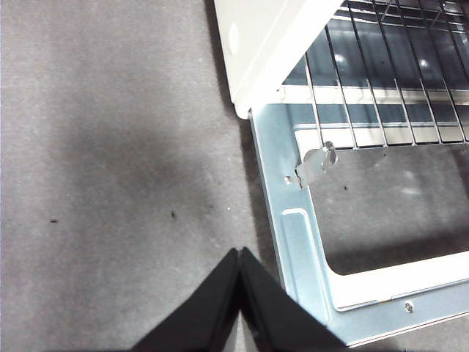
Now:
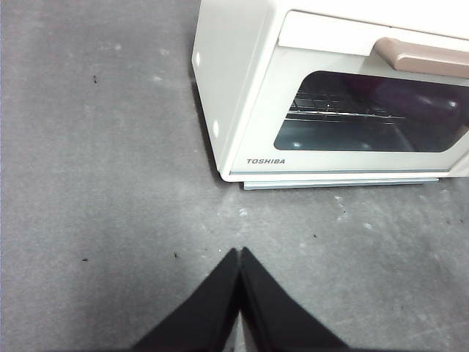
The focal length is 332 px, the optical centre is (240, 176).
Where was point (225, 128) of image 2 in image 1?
[249, 44]
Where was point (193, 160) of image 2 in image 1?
[196, 75]
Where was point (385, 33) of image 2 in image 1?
out of view
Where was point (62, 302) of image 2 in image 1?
[28, 280]
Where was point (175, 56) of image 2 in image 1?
out of view
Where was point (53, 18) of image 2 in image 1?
out of view
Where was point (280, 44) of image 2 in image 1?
out of view
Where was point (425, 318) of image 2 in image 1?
hidden
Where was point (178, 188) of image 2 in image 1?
[176, 117]
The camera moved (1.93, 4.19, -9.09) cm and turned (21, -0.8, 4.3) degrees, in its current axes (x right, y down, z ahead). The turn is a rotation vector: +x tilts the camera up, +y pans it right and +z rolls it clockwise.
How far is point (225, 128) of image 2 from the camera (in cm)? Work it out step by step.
Match in image 1: (249, 44)
Lens distortion: small
With the camera's turn undone = (249, 44) rotated by (-21, 0.8, -4.3) degrees = (248, 171)
Disparity in y = 171 − 128 = 43 px
Pixels from centre = 171 − 176 = -5 px
Depth = (focal length × move down − pixels from centre × move ahead) ÷ disparity = (332 × 4.19 − (-5) × (-9.09)) ÷ 43 = (1391.08 − 45.45) ÷ 43 = 1345.63 ÷ 43 = 31.3 cm
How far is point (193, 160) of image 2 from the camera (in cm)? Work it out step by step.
Match in image 1: (196, 75)
Lens distortion: small
With the camera's turn undone = (196, 75) rotated by (-21, 0.8, -4.3) degrees = (200, 203)
Disparity in y = 203 − 160 = 43 px
Pixels from centre = 203 − 176 = 27 px
Depth = (focal length × move down − pixels from centre × move ahead) ÷ disparity = (332 × 4.19 − 27 × (-9.09)) ÷ 43 = (1391.08 − (-245.43)) ÷ 43 = 1636.51 ÷ 43 = 38.1 cm
